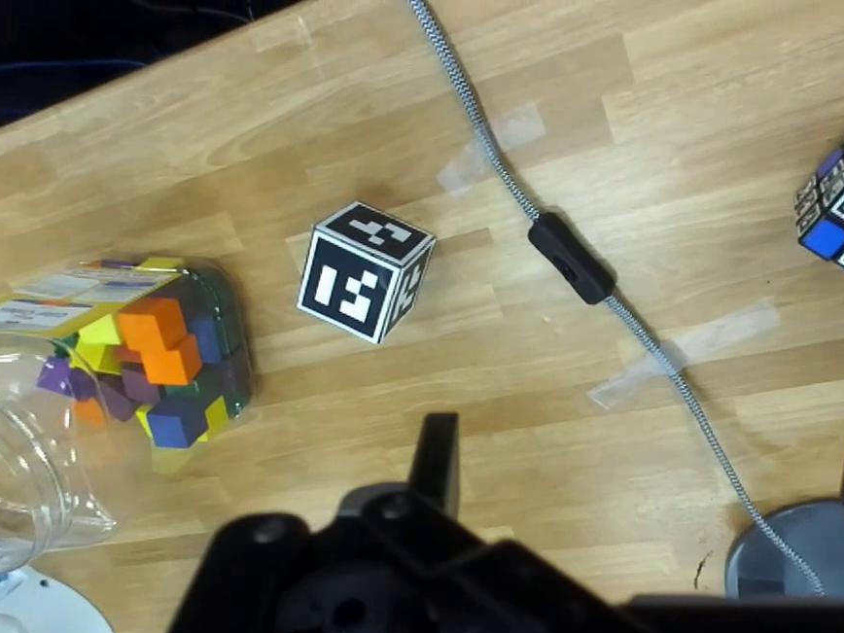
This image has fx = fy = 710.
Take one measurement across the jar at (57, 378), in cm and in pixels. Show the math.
True span ~ 16.4 cm
Opposite edges: (27, 283), (108, 536)
Span in pixels = sqrt((108 - 27)**2 + (536 - 283)**2) = 266 px
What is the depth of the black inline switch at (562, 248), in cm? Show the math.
True span ~ 6.0 cm
Opposite edges: (536, 220), (607, 296)
Span in pixels = sqrt((607 - 536)**2 + (296 - 220)**2) = 104 px
Distance from the camera = focal length * true span / span in pixels = 710 * 6.0 / 104 = 41.0 cm
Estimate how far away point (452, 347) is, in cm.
47.4
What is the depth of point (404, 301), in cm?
42.9
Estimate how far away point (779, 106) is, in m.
0.37
